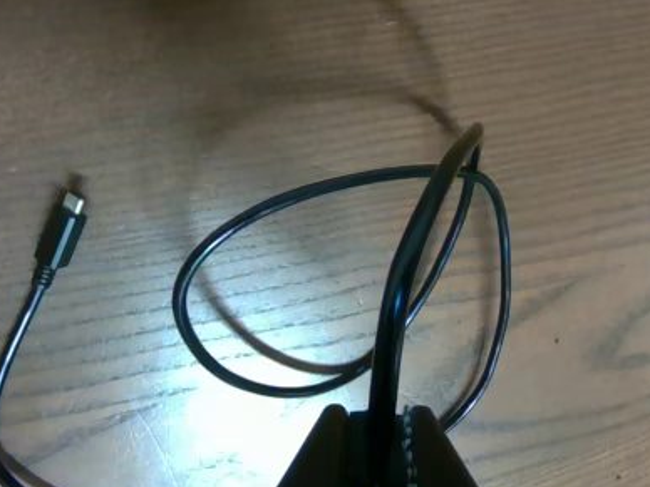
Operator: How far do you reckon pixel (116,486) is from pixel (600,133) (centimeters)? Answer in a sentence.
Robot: The vector from pixel (116,486) to pixel (600,133) has a length of 25.8 centimeters.
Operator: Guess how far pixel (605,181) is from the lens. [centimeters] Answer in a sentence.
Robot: The estimated depth of pixel (605,181) from the camera is 24.6 centimeters.
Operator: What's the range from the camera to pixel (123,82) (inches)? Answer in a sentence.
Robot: In this image, the depth of pixel (123,82) is roughly 7.7 inches.
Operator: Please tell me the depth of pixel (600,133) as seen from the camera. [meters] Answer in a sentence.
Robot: The distance between the lens and pixel (600,133) is 0.240 meters.
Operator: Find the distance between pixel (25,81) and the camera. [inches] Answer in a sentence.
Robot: From where the picture was taken, pixel (25,81) is about 7.5 inches away.
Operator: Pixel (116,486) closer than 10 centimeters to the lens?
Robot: no
